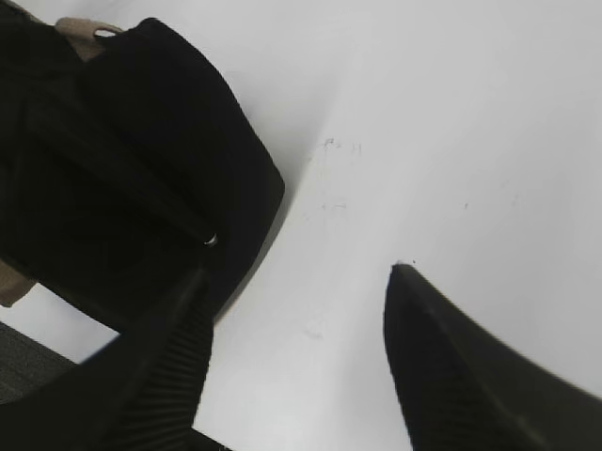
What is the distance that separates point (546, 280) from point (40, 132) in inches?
12.11

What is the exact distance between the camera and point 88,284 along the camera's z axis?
26.4cm

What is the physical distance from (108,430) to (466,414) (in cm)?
5.0

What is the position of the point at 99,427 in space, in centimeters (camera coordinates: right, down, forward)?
(-2.6, 2.8, 5.9)

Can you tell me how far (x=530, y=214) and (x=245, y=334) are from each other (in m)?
0.218

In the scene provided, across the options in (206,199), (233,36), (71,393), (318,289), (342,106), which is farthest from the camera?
(233,36)

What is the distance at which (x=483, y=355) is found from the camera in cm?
7.8

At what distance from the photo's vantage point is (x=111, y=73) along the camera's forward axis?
0.773 feet

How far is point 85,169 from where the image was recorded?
0.771 feet

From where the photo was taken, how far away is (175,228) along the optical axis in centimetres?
28.6

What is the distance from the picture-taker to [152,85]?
244 mm

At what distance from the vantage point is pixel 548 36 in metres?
0.378

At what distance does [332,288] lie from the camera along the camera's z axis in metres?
0.333

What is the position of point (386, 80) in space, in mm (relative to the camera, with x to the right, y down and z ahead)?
(71, -109, 394)

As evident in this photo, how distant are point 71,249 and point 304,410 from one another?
0.176 m

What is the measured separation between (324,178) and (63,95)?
0.645 feet

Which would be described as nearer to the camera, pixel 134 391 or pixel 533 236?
pixel 134 391

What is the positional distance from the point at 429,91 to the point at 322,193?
123 millimetres

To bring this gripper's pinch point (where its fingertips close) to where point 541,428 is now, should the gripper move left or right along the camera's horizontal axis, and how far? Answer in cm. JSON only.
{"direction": "right", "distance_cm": 3.1}

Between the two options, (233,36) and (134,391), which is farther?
(233,36)

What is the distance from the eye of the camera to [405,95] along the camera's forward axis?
0.384 metres

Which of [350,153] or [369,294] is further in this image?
[350,153]

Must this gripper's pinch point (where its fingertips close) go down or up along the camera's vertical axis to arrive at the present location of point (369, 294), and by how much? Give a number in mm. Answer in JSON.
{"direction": "down", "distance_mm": 35}

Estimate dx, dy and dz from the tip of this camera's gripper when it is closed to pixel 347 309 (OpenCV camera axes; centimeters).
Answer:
(3.2, 4.6, 20.4)

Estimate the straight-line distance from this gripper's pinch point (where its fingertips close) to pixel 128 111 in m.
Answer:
0.167

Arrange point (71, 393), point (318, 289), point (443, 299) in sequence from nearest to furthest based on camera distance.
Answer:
point (71, 393), point (443, 299), point (318, 289)

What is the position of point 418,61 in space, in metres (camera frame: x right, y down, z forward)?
(0.098, -0.125, 0.395)
